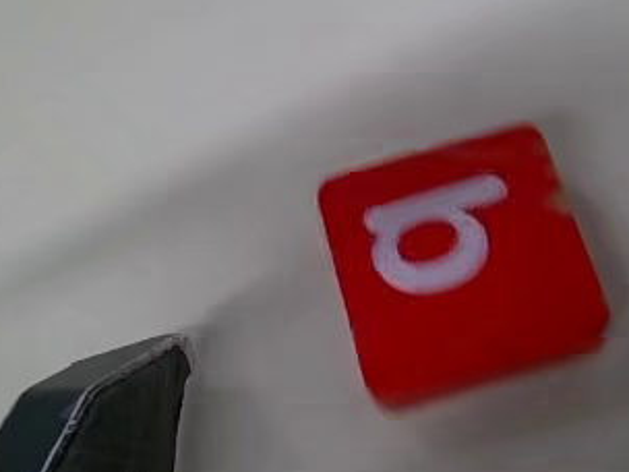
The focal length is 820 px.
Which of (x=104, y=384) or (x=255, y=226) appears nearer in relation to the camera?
(x=104, y=384)

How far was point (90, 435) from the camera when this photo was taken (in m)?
0.07

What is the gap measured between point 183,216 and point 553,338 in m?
0.06

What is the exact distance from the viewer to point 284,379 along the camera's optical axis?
10.5cm

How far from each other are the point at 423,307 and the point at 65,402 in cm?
4.2

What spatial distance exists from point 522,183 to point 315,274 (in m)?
0.03

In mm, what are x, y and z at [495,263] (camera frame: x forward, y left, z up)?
(98, -22, -3)

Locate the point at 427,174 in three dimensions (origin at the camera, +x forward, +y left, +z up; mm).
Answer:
(105, -15, 8)

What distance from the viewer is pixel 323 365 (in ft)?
0.34

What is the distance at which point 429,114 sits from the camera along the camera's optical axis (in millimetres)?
119

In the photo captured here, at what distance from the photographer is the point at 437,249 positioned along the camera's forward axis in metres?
0.10

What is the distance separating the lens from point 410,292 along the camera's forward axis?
9.8 centimetres

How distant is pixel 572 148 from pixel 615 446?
42mm

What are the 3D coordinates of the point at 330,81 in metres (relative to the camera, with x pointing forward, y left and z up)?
(0.125, -0.003, 0.023)

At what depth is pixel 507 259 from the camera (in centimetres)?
9.8

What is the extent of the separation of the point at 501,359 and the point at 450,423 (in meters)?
0.01

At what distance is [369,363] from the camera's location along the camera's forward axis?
96 millimetres

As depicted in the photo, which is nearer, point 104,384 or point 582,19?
point 104,384

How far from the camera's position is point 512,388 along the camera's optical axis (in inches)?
3.92
